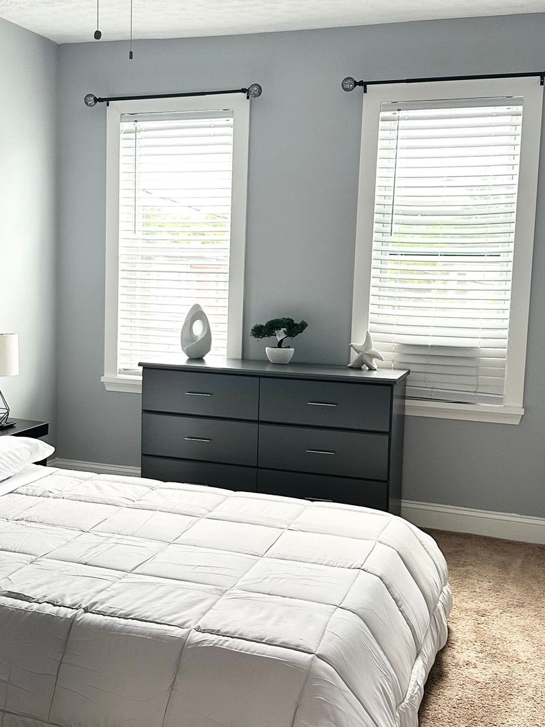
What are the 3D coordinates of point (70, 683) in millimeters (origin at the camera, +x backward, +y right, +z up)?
(-2382, -542, -856)

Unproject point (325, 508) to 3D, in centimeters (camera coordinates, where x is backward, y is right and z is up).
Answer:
(-366, 21, -58)

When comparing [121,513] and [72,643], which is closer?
[72,643]

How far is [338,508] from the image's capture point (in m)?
3.66

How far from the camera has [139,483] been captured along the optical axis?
152 inches

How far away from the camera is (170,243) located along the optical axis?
5.41 metres

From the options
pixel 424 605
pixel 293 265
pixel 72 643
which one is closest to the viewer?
pixel 72 643

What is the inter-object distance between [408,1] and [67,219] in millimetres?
2392

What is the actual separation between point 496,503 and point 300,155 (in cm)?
218

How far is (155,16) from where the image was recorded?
189 inches

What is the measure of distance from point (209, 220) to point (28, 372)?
143cm

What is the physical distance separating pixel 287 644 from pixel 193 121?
12.0 feet

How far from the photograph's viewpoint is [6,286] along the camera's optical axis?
5.05 m

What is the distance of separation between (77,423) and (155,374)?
1022 mm

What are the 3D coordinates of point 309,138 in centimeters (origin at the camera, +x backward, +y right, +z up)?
(-508, 20, 125)

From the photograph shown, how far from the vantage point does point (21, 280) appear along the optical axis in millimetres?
5201

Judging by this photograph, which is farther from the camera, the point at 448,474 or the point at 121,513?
the point at 448,474

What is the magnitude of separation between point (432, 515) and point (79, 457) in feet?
7.26

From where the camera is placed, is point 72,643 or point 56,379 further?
point 56,379

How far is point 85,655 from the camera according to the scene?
2403 millimetres

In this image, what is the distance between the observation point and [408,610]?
117 inches

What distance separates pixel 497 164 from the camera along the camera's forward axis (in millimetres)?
4780

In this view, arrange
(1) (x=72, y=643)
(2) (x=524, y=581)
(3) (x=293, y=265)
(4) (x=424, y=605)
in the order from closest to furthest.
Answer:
(1) (x=72, y=643)
(4) (x=424, y=605)
(2) (x=524, y=581)
(3) (x=293, y=265)
